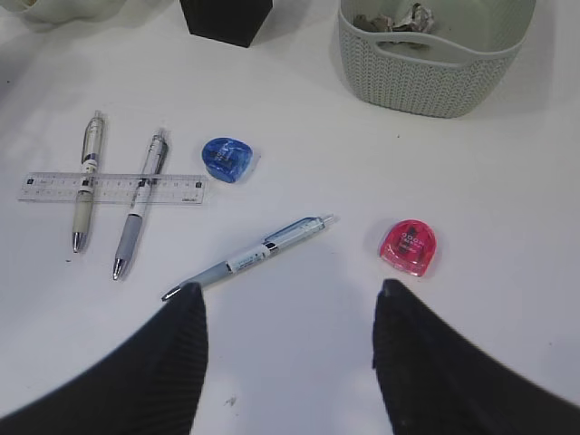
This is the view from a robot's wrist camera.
[request] In the real world, how wide is the pink pencil sharpener?
[reply] ~3.7 cm
[request] Estimate depth: the pink pencil sharpener.
[reply] ~33.8 cm
